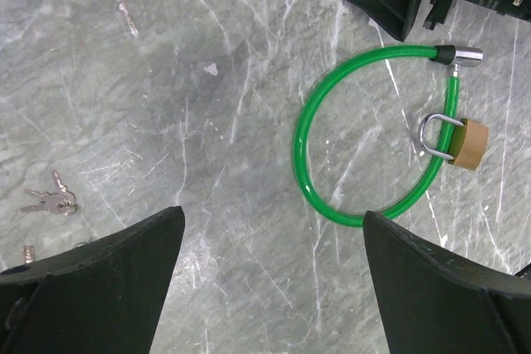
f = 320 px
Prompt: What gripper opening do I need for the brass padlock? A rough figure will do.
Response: 5 cm

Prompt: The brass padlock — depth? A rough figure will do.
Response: 38 cm

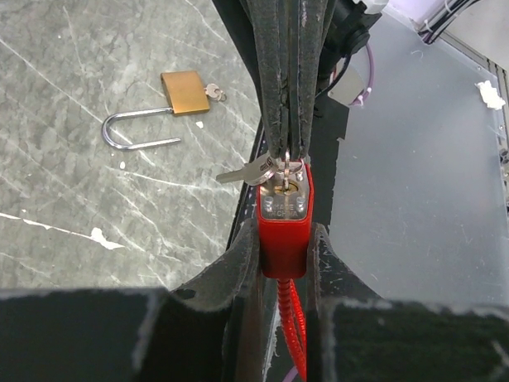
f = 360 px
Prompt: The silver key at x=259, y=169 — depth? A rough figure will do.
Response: 12 cm

